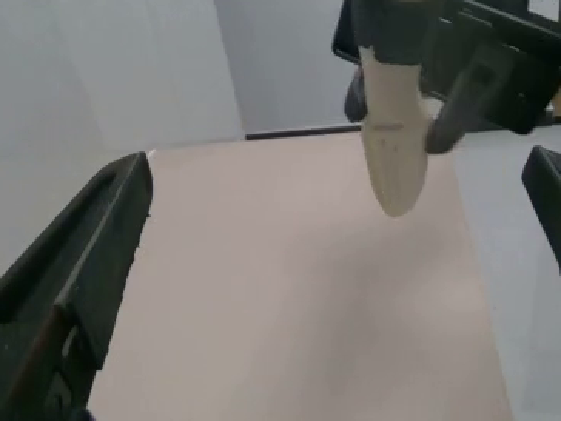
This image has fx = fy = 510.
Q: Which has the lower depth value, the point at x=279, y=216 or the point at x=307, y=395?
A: the point at x=307, y=395
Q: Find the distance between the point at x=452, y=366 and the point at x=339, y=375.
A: 11.4 cm
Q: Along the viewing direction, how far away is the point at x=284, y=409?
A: 49.2 cm
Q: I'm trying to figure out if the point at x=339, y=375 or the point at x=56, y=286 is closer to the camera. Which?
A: the point at x=56, y=286
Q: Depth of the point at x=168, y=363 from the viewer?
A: 57.3 cm
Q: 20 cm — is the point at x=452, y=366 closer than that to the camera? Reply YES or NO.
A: NO
